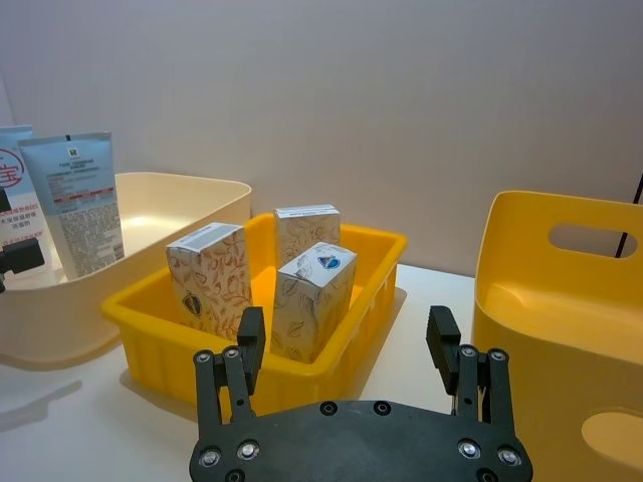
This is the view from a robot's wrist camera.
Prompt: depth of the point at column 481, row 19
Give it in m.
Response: 0.396 m

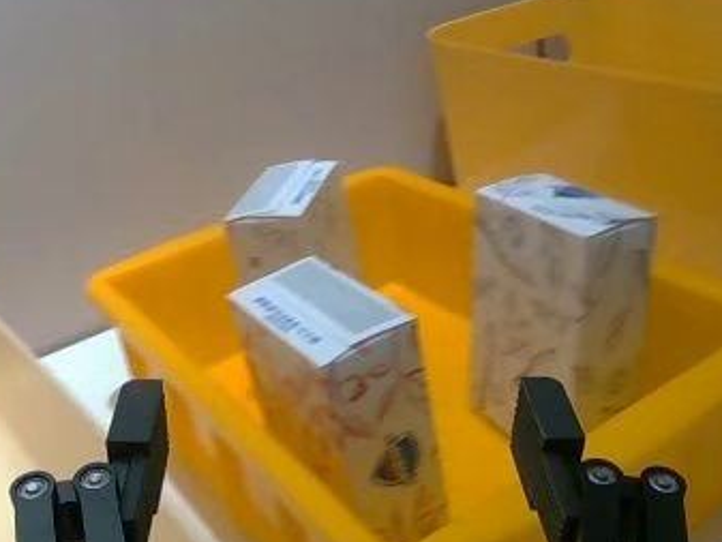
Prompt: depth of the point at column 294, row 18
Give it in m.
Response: 0.499 m

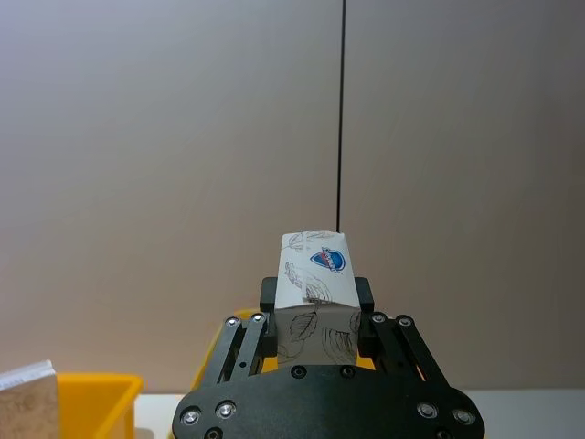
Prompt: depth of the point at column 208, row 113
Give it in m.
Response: 0.428 m

